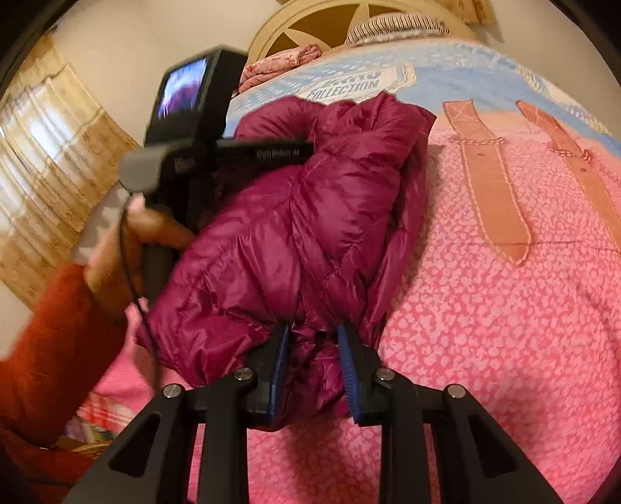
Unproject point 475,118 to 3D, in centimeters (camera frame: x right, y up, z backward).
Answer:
(19.3, 17.9, -19.3)

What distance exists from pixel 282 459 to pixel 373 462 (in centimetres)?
5.1

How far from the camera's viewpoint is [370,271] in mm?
116

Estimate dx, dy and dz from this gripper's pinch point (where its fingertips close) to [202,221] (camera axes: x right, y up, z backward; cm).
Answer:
(-8.6, 7.2, -3.6)

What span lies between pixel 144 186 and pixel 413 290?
0.571 feet

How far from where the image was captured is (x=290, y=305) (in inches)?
4.32

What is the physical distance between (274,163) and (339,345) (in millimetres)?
141

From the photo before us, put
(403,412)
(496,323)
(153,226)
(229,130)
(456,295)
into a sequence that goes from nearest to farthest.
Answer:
(403,412) → (496,323) → (456,295) → (153,226) → (229,130)

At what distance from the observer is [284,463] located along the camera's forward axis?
3.89 inches

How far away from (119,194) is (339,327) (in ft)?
6.515

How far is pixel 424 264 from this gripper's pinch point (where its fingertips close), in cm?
7.6

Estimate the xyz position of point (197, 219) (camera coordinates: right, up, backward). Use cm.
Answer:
(-8.7, 3.7, -16.2)

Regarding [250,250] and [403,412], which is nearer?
[403,412]

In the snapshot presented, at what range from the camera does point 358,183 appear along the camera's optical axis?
0.387 feet

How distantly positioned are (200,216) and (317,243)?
4.06 inches

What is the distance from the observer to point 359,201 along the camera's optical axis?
11.4 centimetres

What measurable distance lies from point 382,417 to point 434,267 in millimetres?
95

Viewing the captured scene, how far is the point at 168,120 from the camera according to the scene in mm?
126

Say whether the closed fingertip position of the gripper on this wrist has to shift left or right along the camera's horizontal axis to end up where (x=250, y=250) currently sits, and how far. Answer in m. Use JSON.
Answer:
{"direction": "left", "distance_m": 0.033}

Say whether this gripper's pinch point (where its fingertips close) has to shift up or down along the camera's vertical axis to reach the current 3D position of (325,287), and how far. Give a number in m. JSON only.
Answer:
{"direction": "up", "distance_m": 0.028}

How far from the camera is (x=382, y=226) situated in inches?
4.65

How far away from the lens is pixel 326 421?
0.108m

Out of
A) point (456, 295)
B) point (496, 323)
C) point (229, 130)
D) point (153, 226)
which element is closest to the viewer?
point (496, 323)

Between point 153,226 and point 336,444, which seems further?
point 153,226

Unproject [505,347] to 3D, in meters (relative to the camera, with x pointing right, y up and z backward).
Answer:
(0.091, -0.038, -0.082)

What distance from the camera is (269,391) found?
0.068 metres

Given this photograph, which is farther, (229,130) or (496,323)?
(229,130)
